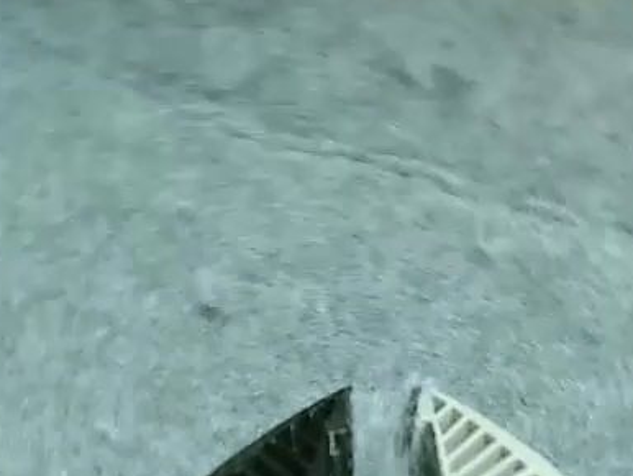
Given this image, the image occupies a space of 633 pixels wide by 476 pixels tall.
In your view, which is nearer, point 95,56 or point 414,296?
point 414,296

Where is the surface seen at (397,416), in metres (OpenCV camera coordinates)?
(0.026, 0.058, 0.236)

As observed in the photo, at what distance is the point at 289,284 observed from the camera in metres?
0.246

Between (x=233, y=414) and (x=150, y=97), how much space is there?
0.110 metres

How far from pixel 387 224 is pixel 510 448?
0.441ft

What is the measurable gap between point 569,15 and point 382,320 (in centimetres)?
10.9

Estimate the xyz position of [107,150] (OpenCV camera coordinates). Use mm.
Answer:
(-71, -30, 267)

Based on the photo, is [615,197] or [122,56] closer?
[615,197]

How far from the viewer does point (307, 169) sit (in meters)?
0.245

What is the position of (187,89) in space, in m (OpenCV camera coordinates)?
(-0.042, -0.049, 0.259)

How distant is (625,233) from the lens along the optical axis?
216mm

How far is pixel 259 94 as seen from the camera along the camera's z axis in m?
0.251

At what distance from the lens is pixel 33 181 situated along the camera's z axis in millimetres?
275

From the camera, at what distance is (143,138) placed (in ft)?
0.863

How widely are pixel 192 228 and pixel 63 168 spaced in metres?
0.053

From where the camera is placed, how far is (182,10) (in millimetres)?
260

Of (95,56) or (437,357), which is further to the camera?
(95,56)

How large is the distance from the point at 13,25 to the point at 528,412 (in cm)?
22.0

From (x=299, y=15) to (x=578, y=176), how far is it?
10.3 centimetres

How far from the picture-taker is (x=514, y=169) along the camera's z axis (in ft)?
0.742

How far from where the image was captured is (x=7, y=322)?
0.906ft
